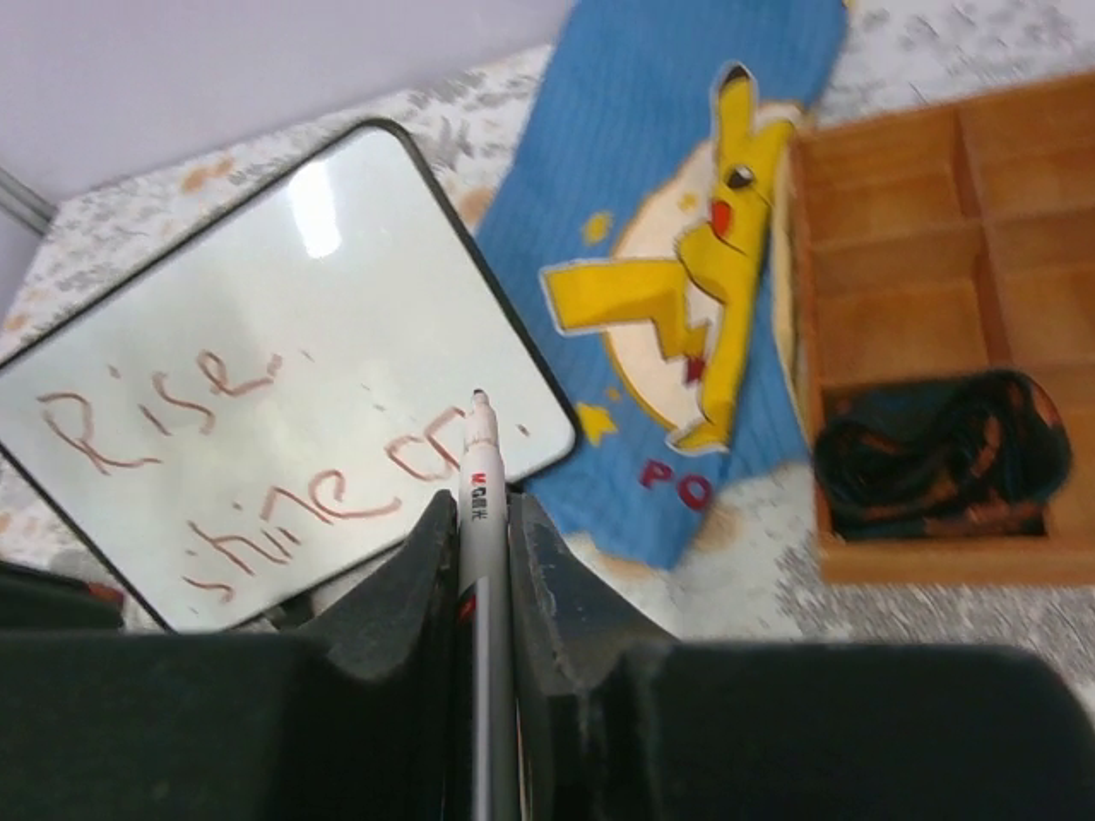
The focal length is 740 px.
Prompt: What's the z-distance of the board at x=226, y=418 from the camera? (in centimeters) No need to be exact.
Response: 41 centimeters

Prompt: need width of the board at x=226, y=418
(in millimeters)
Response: 203 millimeters

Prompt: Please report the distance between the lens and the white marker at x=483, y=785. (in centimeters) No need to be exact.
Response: 9 centimeters

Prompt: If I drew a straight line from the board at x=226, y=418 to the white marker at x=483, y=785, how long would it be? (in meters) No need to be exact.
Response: 0.36 meters

